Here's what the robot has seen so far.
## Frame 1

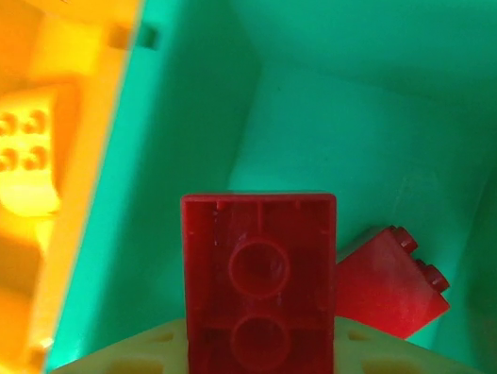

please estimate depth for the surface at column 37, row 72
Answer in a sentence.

It's roughly 19.0 cm from the lens.

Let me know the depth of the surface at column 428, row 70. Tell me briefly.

Approximately 11.9 cm.

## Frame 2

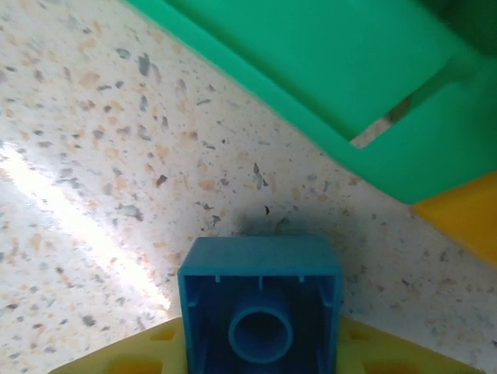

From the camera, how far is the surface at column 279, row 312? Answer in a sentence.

I'd estimate 7.4 cm.

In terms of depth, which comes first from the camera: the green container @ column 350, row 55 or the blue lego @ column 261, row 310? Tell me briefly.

Looks like the green container.

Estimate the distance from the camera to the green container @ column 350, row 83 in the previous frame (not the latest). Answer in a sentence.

It's 15.1 cm away.

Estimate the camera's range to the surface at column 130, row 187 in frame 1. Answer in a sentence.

It's 9.1 cm away.

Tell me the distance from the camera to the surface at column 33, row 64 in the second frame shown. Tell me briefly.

About 9.6 cm from the camera.

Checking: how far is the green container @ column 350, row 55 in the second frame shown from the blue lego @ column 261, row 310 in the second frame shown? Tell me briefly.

Just about 5.0 cm.

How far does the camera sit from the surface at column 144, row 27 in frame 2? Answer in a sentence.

I'd estimate 9.3 cm.

